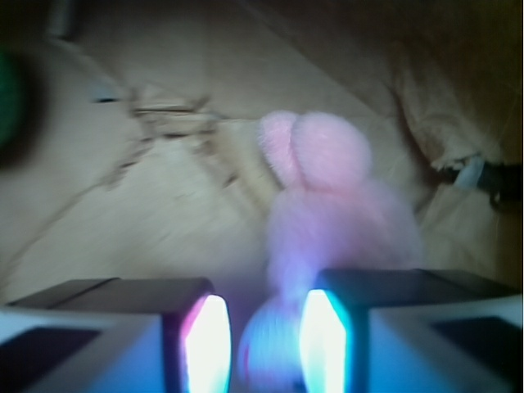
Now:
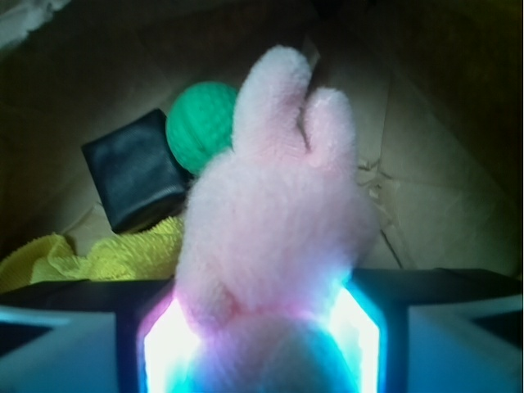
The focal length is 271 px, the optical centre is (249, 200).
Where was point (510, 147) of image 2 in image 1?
[374, 55]
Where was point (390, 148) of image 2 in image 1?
[219, 79]
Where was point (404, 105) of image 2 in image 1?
[229, 21]
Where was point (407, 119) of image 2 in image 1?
[236, 39]
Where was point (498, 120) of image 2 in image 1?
[353, 25]
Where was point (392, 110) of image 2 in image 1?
[215, 29]
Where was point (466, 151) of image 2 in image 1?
[318, 68]
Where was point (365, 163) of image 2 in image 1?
[184, 102]
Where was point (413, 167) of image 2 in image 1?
[253, 99]
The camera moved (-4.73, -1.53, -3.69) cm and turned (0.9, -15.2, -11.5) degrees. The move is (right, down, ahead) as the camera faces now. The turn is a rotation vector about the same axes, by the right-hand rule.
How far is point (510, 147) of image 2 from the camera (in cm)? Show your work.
Match in image 1: (374, 55)
Lens distortion: too large to triangulate
Estimated depth ≈ 12.2 cm
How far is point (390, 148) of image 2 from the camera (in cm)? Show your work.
Match in image 1: (219, 79)
Lens distortion: small
With the camera's turn undone = (219, 79) rotated by (-0.9, 15.2, 11.5) degrees = (316, 86)
Shift in x = 316 − 390 = -74 px
Pixels from centre = 316 − 249 = 67 px
Depth = (focal length × move right − pixels from centre × move ahead) ÷ shift = (271 × (-4.73) − 67 × (-3.69)) ÷ (-74) = (-1281.83 − (-247.23)) ÷ (-74) = -1034.6 ÷ (-74) = 14.0 cm
